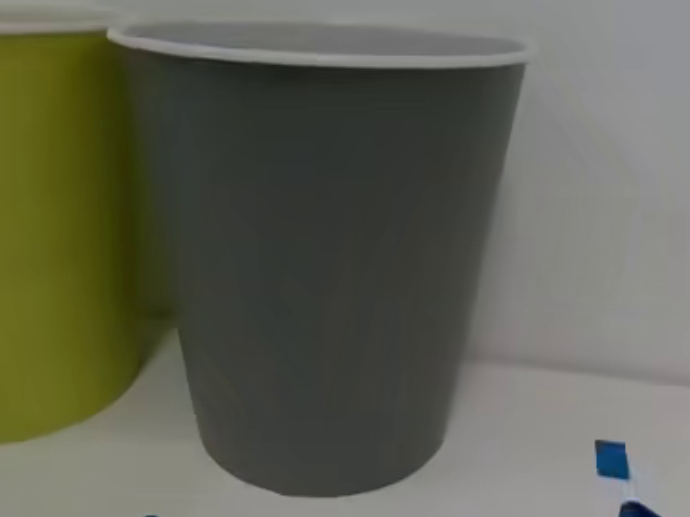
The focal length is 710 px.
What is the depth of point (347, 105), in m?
0.276
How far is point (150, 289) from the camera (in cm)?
54.7
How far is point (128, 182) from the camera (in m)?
0.423
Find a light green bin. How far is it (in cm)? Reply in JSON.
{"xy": [35, 237], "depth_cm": 36.9}
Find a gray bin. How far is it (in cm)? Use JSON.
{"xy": [331, 259], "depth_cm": 31.7}
